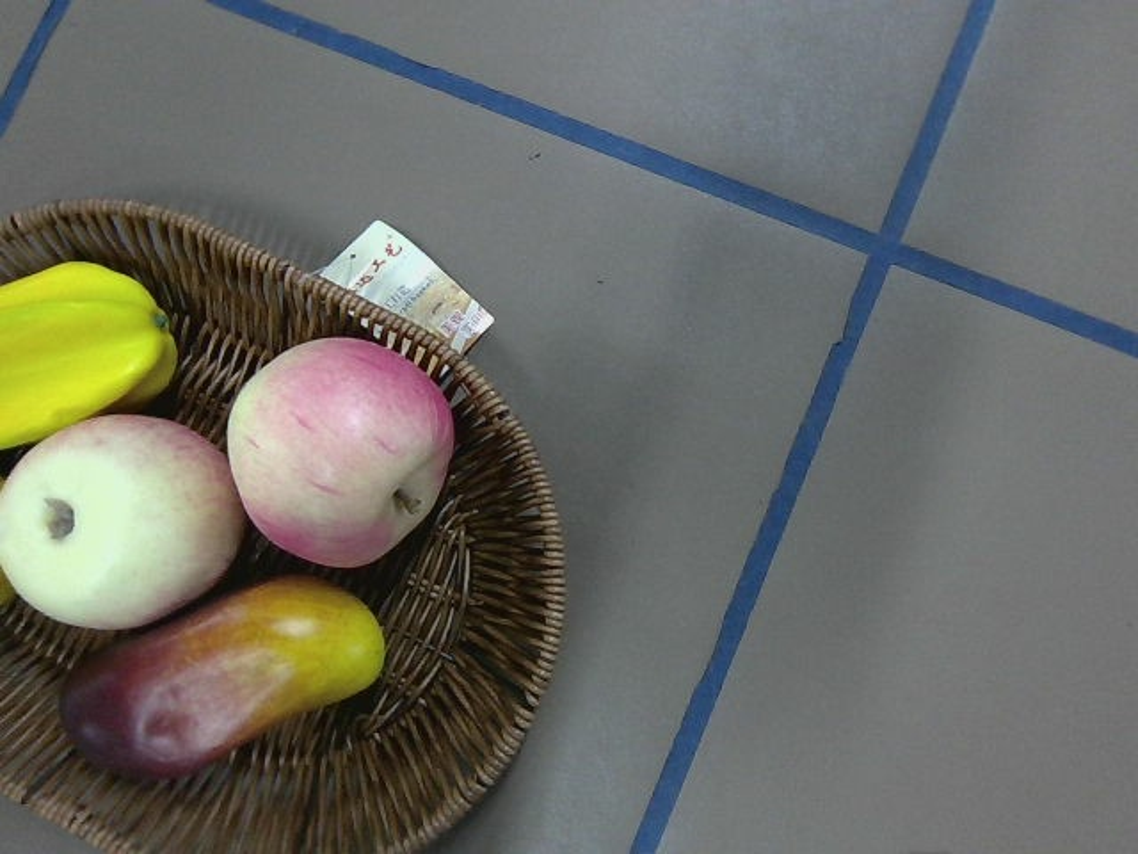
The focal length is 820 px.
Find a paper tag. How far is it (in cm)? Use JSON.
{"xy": [381, 267], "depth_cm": 36.1}
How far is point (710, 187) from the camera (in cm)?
36.5
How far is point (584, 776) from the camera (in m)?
0.345
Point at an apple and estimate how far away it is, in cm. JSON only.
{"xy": [342, 427], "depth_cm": 27.4}
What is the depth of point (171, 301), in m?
0.354
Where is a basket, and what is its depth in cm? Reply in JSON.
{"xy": [374, 773], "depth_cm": 32.9}
